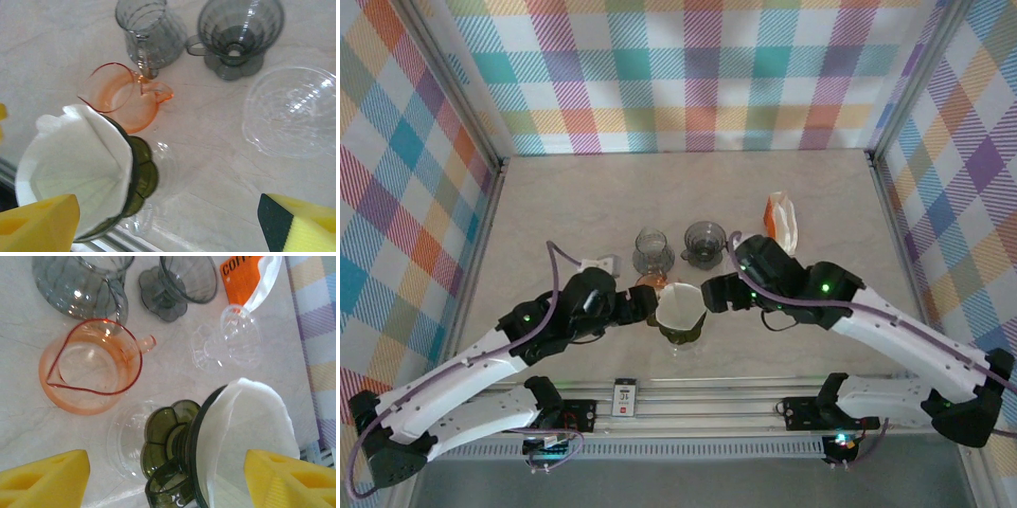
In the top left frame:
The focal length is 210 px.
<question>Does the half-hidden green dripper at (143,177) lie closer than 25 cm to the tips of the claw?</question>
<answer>Yes</answer>
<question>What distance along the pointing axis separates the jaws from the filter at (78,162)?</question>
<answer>That'd be 10 cm.</answer>
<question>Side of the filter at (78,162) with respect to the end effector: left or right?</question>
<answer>Going by the photo, left.</answer>
